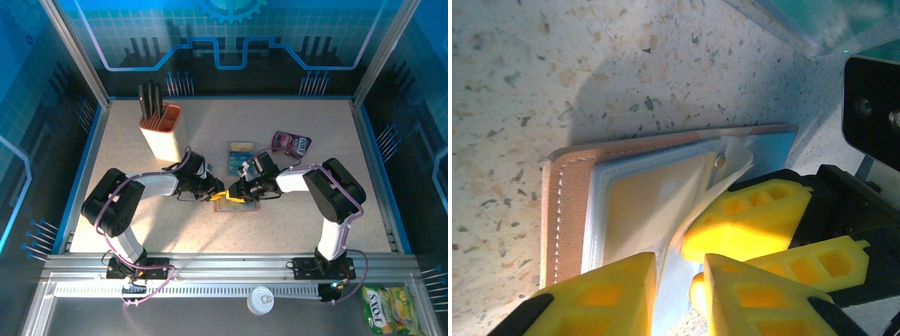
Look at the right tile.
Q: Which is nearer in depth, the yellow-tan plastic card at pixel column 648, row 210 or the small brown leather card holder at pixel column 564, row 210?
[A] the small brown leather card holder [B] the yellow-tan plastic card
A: A
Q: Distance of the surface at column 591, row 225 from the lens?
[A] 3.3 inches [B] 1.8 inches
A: A
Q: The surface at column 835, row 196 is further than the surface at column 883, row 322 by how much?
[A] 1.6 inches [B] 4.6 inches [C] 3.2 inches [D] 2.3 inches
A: A
